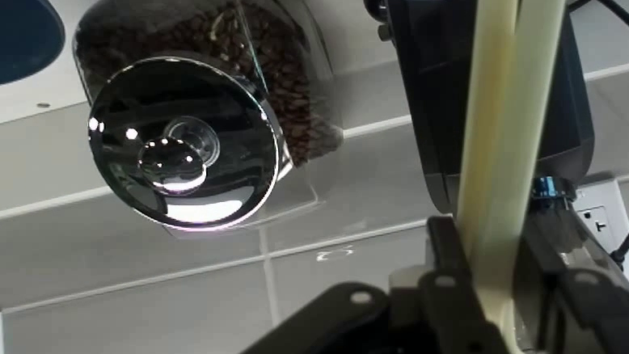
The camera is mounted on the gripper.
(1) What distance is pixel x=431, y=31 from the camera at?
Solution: 367 mm
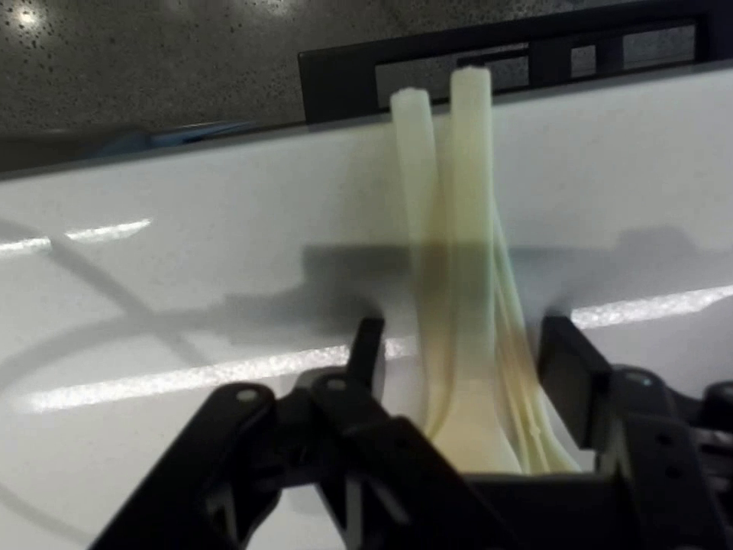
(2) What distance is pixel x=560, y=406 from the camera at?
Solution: 153 mm
